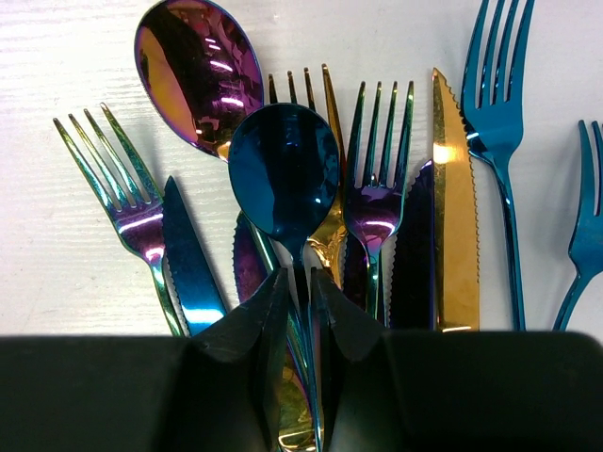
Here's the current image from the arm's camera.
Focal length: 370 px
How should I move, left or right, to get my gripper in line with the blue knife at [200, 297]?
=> left
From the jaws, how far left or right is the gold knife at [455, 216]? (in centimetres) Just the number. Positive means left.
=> -6.1
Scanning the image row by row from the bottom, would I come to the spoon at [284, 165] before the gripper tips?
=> no
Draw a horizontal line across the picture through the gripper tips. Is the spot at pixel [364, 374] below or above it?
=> below
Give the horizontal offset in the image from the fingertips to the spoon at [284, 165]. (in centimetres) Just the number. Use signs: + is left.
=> 0.5
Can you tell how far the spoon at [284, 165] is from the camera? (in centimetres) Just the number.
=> 12.4
